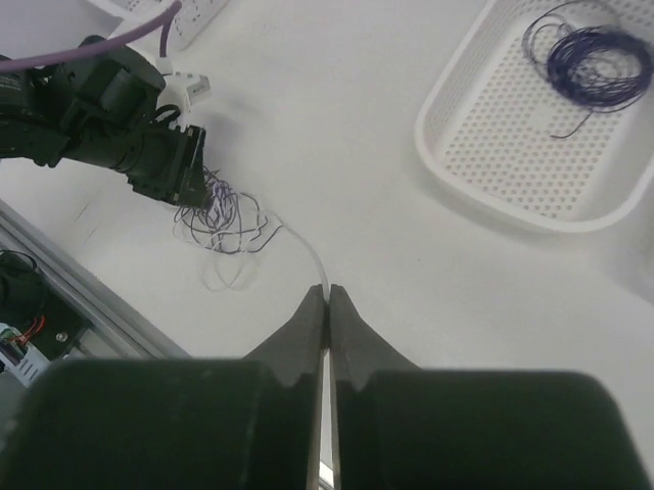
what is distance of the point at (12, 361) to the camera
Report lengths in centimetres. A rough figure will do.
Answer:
55
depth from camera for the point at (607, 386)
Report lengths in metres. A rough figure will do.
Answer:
0.42
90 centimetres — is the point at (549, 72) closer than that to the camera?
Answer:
Yes
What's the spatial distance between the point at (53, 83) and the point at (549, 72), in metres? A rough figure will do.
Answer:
0.57
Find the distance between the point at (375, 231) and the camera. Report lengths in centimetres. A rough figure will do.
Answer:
51
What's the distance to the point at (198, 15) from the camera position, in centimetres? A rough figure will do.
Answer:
64
